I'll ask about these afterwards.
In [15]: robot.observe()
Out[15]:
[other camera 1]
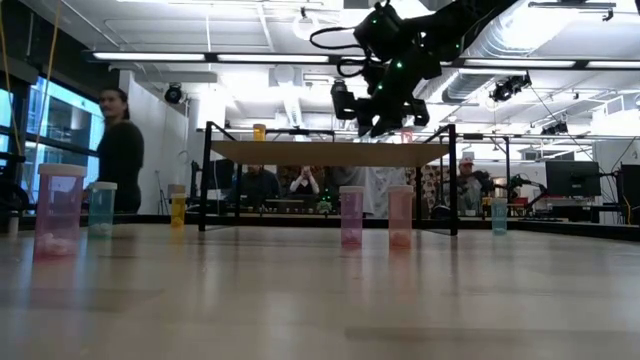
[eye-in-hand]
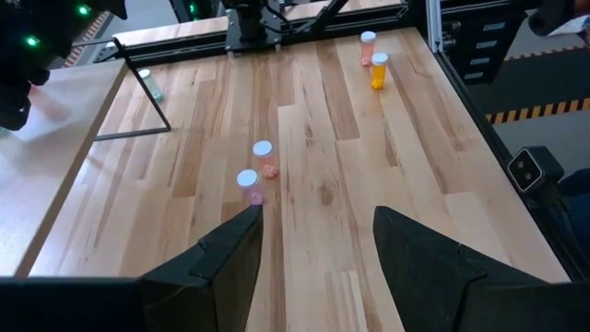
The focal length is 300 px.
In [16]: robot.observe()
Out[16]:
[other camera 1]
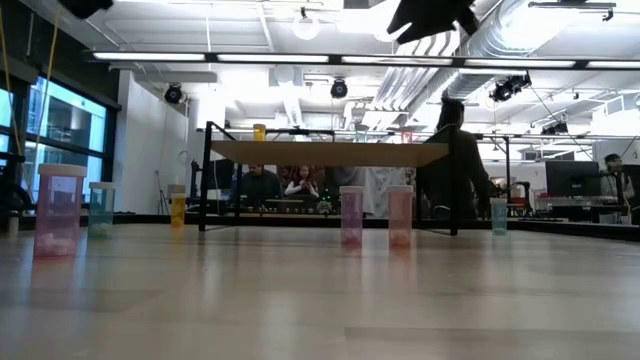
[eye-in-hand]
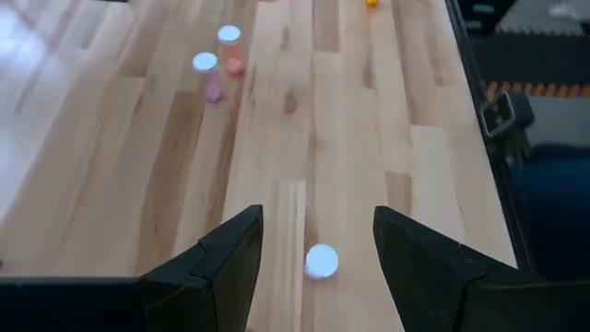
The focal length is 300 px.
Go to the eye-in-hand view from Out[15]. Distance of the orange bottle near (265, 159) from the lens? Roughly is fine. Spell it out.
Forty-two centimetres
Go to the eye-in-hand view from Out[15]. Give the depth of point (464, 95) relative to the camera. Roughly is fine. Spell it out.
Fifty-one centimetres
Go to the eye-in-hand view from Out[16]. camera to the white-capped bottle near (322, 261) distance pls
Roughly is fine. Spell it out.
Twenty-four centimetres
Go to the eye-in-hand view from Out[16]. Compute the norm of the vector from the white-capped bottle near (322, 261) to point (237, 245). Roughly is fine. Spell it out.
Eighteen centimetres
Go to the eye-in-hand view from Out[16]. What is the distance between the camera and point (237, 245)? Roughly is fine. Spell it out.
Seven centimetres
